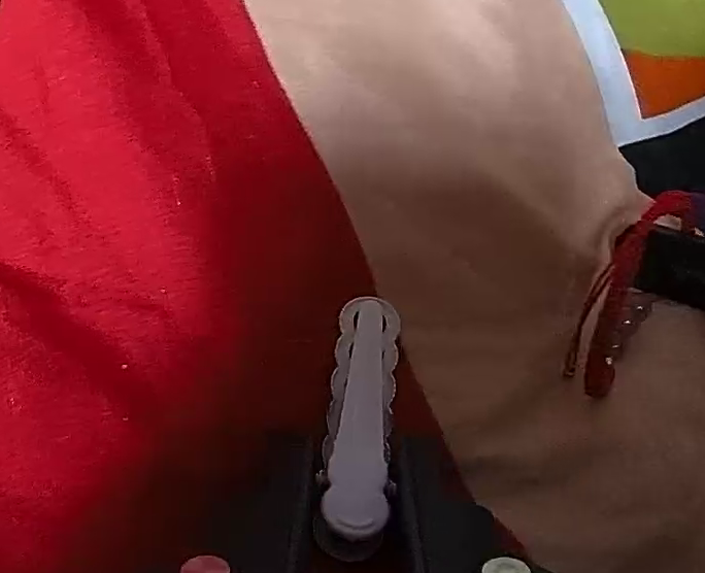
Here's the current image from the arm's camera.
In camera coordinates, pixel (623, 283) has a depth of 15 cm.
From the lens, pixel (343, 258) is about 14 cm away.
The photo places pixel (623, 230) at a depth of 16 cm.
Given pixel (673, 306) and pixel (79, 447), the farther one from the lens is pixel (673, 306).
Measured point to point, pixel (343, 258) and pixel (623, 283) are 7 cm apart.
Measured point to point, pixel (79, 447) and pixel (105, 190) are 6 cm apart.
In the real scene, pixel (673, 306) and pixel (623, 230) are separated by 3 cm, point to point.
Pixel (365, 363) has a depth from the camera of 12 cm.
